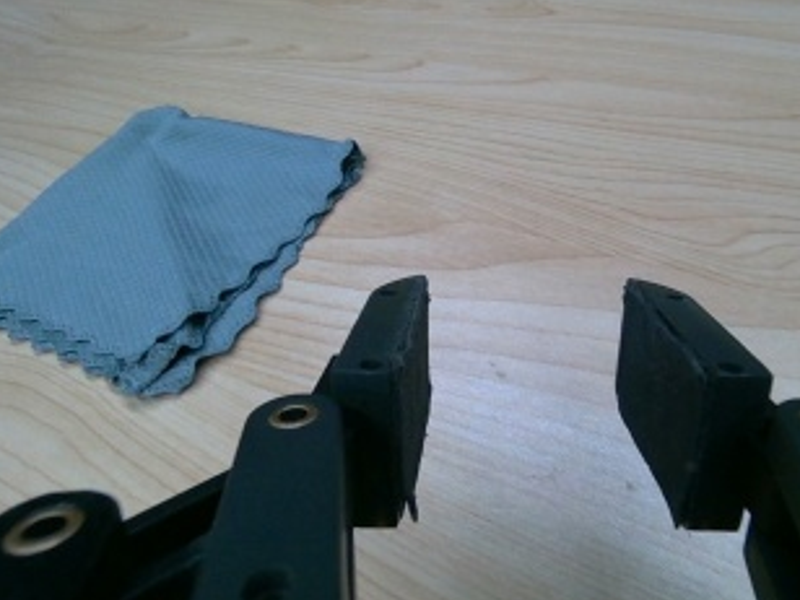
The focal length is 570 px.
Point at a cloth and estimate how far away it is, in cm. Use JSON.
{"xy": [151, 240], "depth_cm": 21.7}
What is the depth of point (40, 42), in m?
0.364
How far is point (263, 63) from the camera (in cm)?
30.3
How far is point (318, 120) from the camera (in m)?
0.259
